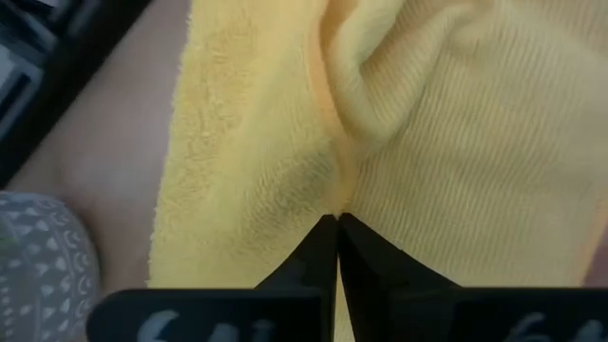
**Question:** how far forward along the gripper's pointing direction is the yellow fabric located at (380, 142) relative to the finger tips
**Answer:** 0.9 centimetres

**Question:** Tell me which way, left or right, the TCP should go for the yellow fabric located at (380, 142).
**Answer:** Right

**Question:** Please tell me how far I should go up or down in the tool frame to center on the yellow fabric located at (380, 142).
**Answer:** Up: 2.9 centimetres

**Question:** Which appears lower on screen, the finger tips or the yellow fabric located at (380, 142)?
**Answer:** The finger tips

